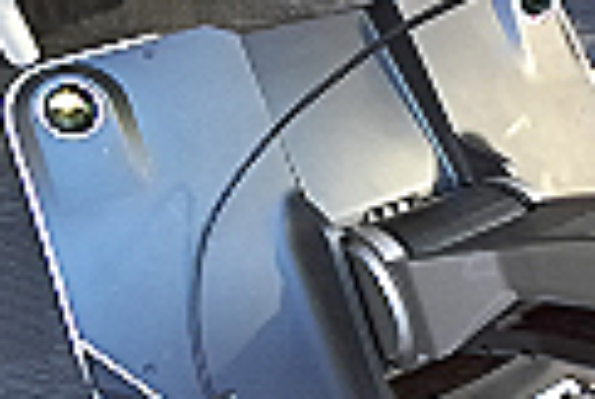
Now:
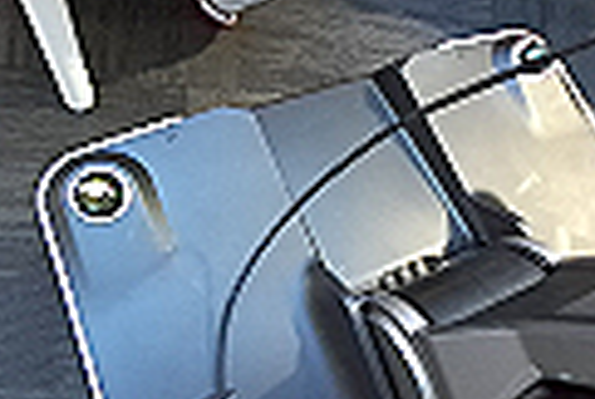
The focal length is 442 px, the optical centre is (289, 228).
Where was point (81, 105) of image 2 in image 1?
[23, 61]
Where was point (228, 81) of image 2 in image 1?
[183, 20]
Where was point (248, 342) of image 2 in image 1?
[234, 295]
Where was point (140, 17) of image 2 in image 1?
out of view
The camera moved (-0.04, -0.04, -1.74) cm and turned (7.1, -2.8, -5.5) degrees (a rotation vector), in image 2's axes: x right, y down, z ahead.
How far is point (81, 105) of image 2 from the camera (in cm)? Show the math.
In image 1: (23, 61)
Lens distortion: small
Without the rotation = (23, 61) rotated by (-7.1, 2.8, 5.5) degrees = (75, 103)
Disparity in x = 75 - 81 = -6 px, too small to triangulate
Depth by eye: about 66.6 cm
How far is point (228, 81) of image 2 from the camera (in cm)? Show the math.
In image 1: (183, 20)
Lens distortion: small
Without the rotation = (183, 20) rotated by (-7.1, 2.8, 5.5) degrees = (227, 78)
Disparity in y = 78 - 81 = -3 px, too small to triangulate
Depth by eye: about 74.5 cm
